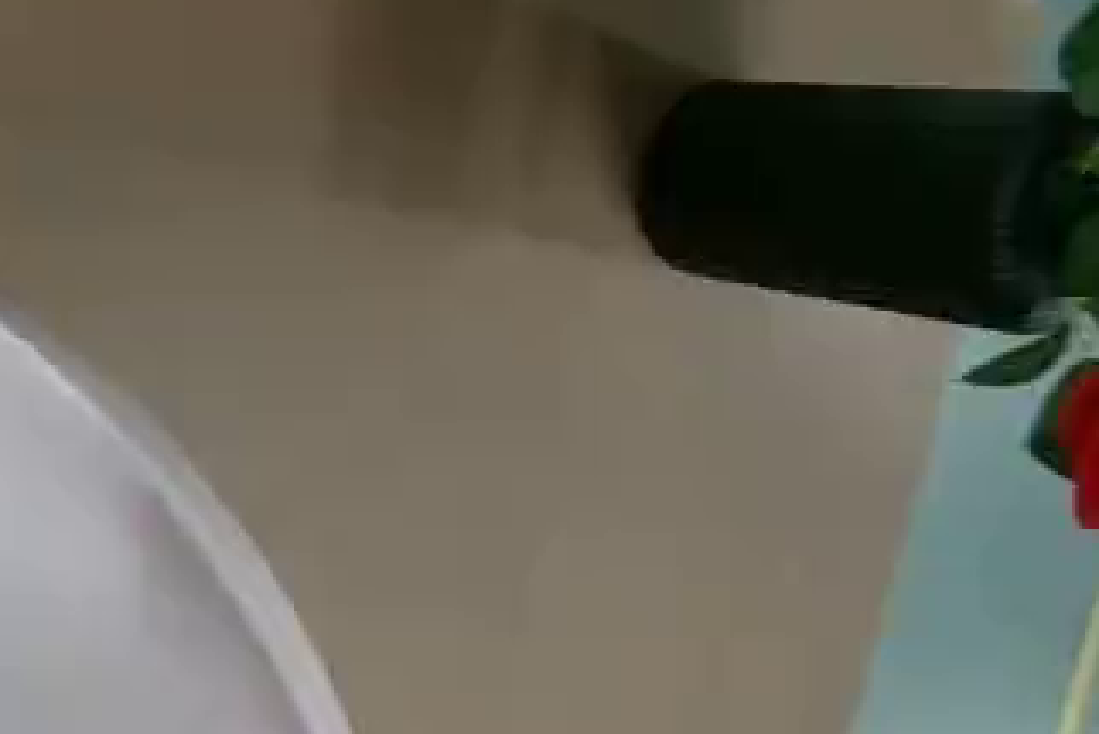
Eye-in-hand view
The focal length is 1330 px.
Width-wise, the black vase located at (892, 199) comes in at 3.5 inches.
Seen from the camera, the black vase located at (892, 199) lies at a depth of 20.8 inches.
